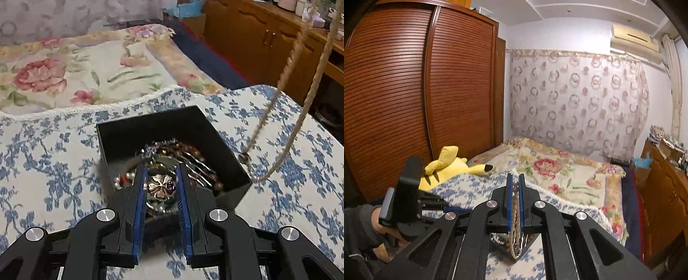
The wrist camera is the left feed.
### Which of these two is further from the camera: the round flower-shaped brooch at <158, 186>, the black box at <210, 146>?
The black box

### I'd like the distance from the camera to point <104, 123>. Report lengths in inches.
9.9 inches

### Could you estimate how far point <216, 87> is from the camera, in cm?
92.2 centimetres

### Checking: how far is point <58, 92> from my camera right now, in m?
0.805 metres

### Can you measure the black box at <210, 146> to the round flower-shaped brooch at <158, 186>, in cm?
15.9 centimetres

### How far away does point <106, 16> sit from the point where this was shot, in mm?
1781 millimetres

